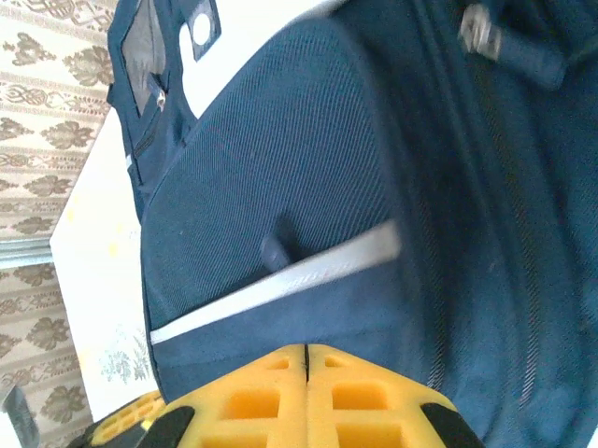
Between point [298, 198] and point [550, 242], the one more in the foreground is point [550, 242].
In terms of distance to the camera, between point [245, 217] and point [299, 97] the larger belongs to point [245, 217].
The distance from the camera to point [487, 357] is 0.119 meters.
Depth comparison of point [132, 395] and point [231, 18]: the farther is point [132, 395].
